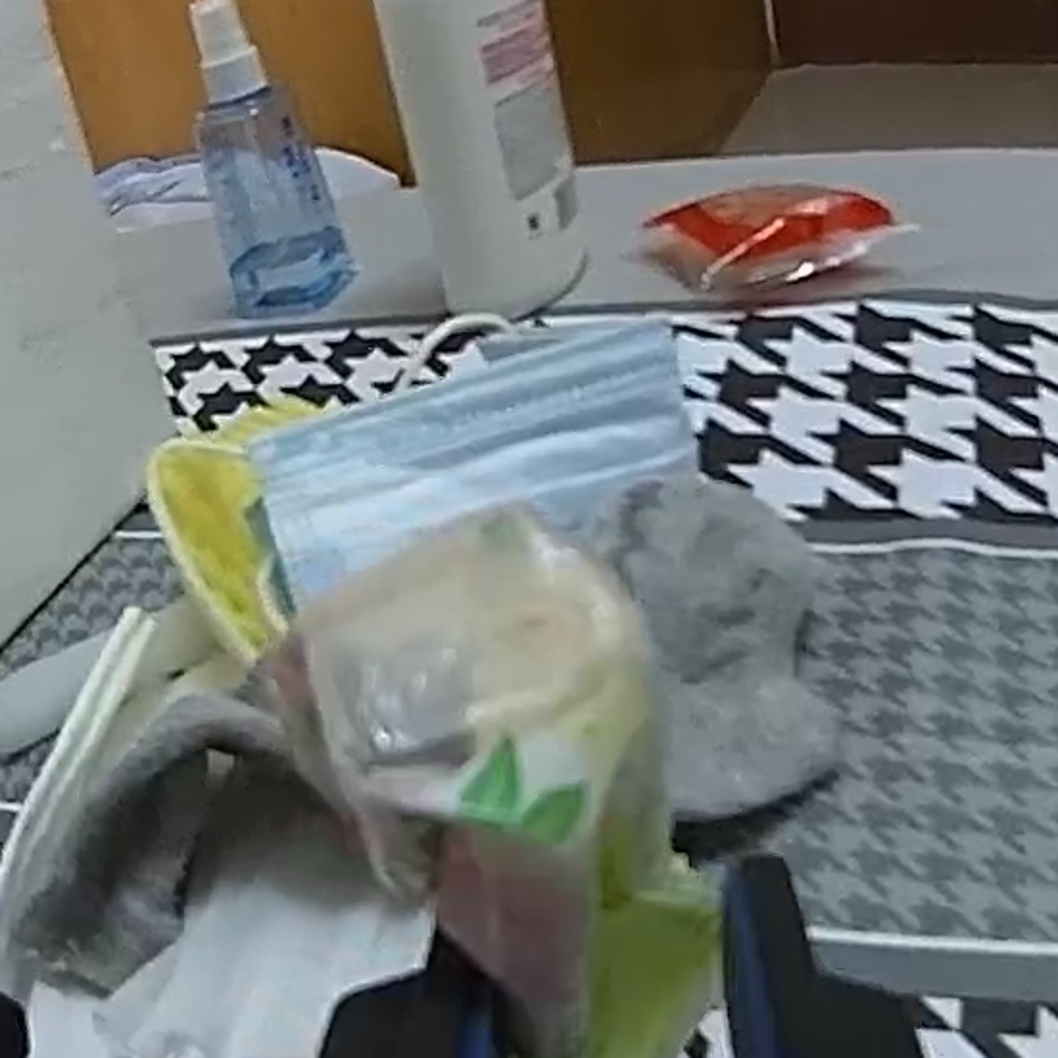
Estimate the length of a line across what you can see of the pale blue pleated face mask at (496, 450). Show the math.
Real size ≈ 8.9 cm
Edge pixels: (263, 503), (685, 408)
Size in pixels = √((685 − 263)² + (503 − 408)²) = 433 px
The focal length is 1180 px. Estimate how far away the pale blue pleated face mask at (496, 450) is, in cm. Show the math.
Distance = focal length × real size ÷ size in pixels = 1180 × 8.9 ÷ 433 = 24.3 cm
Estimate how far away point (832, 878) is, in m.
0.189
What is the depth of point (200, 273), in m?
0.509
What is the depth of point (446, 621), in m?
0.086
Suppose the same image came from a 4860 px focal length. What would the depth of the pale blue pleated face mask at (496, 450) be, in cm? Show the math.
Distance = focal length × real size ÷ size in pixels = 4860 × 8.9 ÷ 433 = 99.9 cm
